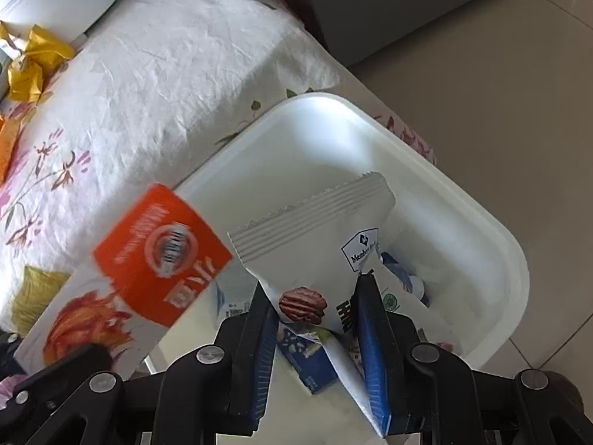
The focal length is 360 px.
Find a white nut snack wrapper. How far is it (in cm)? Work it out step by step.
Pixel: (307, 254)
Endpoints: (304, 200), (353, 314)
Size in pixels = √((353 - 304)² + (314 - 200)²) = 124 px
Real size ≈ 3.9 cm
Depth = focal length · real size / size in pixels = 360 · 3.9 / 124 = 11.3 cm
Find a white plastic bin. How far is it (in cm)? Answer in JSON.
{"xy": [313, 143], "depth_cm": 29.4}
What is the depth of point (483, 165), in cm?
47.8
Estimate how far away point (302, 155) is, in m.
0.304
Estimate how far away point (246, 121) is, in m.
0.254
